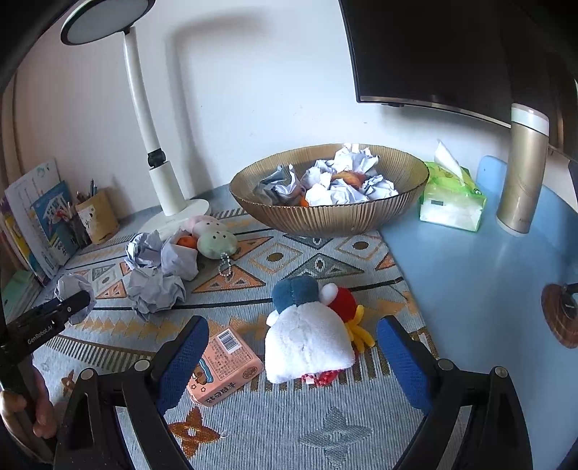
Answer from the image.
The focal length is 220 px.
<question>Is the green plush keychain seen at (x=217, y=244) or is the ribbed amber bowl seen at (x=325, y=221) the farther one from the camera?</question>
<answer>green plush keychain</answer>
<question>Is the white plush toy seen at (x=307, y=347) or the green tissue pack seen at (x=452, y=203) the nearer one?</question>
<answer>white plush toy</answer>
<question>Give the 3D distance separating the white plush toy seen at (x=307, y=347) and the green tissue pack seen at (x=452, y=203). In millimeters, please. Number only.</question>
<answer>267</answer>
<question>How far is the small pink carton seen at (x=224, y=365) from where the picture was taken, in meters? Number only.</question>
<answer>0.139</answer>
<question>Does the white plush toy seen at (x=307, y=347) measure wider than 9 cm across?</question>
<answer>No.</answer>
